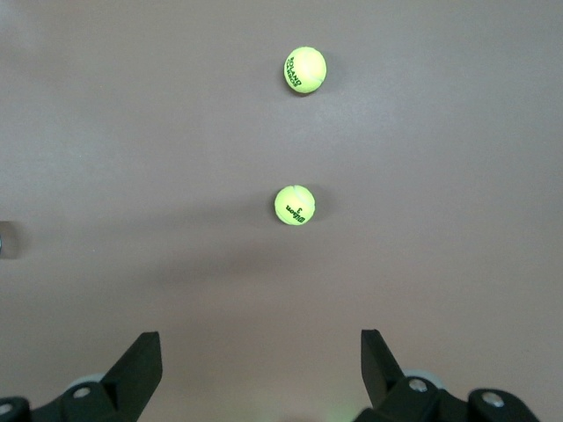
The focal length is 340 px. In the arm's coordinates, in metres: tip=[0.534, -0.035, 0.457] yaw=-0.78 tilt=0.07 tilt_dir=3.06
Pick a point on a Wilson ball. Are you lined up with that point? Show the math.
Wilson ball: at (294, 205)
Spot straight below the gripper: (287, 209)
Offset right in the picture ≈ 0.011 m
Offset up in the picture ≈ 0.007 m
Picture right, in the arm's axes = (cos(yaw), sin(yaw)) = (cos(-0.78), sin(-0.78)) = (0.711, -0.703)
Picture up, in the arm's axes = (-sin(yaw), cos(yaw)) = (0.703, 0.711)
Move = offset right × picture right + offset up × picture up = 0.011 × (0.711, -0.703) + 0.007 × (0.703, 0.711) = (0.013, -0.003) m
Goal = tip + move = (0.534, -0.035) + (0.013, -0.003) = (0.547, -0.038) m
Distance to move = √(0.013² + (-0.003)²) = 0.013 m
Lined up (within 0.02 m)? 0.013 < 0.02, so yes
